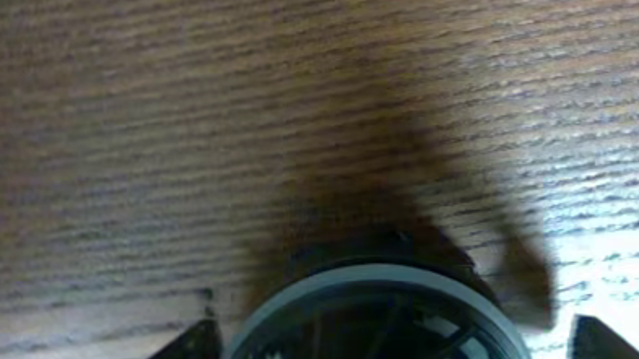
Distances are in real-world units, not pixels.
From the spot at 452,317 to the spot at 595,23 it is 55 mm.
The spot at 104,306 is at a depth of 107 mm.
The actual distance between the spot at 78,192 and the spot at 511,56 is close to 81 mm.
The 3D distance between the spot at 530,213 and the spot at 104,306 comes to 82 mm.
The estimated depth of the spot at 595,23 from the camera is 83 mm.
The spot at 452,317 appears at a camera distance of 84 mm.
